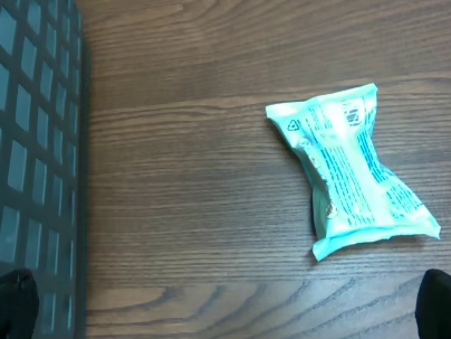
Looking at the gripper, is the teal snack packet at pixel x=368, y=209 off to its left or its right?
right
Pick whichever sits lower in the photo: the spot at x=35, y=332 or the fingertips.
the spot at x=35, y=332
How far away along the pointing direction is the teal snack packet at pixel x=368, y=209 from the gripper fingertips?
around 12.7 cm
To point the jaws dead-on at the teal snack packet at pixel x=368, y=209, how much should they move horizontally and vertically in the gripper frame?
right: 9.7 cm, down: 6.0 cm
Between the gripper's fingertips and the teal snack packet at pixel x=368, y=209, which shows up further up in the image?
the teal snack packet at pixel x=368, y=209
